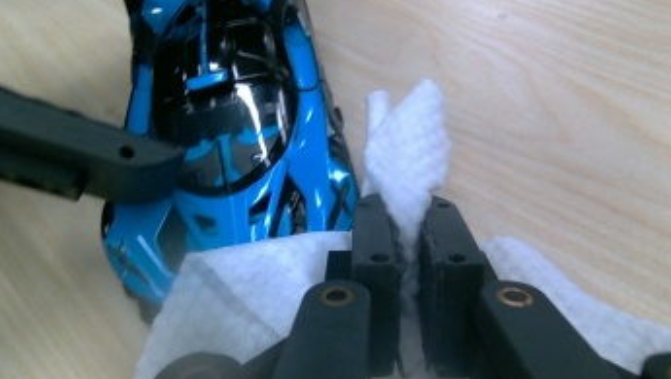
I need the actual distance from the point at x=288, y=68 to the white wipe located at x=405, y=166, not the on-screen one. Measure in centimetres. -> 6.1
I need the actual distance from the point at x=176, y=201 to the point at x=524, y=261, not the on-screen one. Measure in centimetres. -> 8.6
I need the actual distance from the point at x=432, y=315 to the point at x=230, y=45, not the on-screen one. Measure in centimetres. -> 10.0
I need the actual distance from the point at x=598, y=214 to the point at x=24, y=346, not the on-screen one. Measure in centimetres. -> 16.5
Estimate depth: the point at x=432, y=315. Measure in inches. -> 2.8
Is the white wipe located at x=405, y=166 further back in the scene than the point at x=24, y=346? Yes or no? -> no
